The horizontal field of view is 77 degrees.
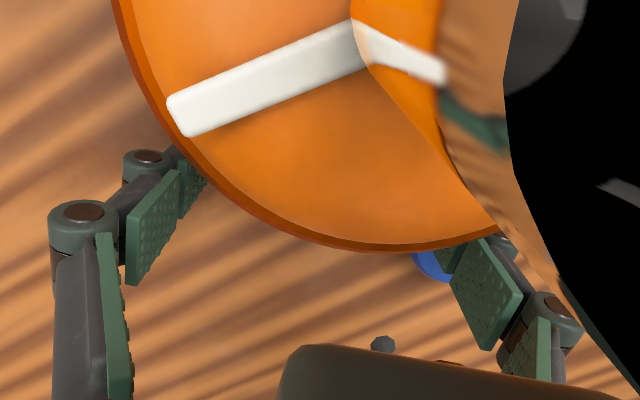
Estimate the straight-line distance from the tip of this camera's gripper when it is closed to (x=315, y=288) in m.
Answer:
0.07

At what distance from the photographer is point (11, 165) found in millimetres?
186

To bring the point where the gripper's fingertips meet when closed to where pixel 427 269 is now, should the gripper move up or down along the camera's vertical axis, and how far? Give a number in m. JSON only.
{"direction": "down", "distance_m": 0.036}

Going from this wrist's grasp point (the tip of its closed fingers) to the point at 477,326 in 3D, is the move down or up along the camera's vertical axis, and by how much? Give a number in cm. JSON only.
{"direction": "down", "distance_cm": 4.2}

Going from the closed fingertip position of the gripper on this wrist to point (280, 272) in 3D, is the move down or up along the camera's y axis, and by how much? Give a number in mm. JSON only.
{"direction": "down", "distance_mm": 40}

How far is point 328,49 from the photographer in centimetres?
7.2

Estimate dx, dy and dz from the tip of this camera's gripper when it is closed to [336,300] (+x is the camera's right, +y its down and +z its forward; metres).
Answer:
(0.008, 0.058, 0.060)

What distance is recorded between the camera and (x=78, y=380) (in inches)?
2.80

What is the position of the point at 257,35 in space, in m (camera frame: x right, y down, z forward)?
(-0.012, -0.030, 0.075)

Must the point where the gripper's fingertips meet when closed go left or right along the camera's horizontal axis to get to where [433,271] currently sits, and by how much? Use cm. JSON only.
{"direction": "right", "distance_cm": 5.6}

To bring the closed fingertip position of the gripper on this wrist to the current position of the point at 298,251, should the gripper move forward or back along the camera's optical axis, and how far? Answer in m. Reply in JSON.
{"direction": "forward", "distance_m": 0.043}

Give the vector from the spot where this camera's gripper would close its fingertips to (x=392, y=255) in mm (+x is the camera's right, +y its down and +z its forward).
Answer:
(38, 31, 47)

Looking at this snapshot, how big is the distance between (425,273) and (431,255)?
0.01m

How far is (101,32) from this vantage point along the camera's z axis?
0.16 metres

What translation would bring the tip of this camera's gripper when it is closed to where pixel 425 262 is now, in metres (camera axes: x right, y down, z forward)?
(0.052, 0.032, 0.032)

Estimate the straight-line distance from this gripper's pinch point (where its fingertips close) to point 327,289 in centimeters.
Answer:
7.6

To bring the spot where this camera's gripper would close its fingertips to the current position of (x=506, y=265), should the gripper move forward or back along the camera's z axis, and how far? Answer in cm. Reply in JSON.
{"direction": "back", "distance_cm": 4.0}

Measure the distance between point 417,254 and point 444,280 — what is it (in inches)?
0.91

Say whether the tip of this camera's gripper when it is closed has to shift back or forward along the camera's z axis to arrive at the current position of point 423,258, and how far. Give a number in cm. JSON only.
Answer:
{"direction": "forward", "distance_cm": 3.1}
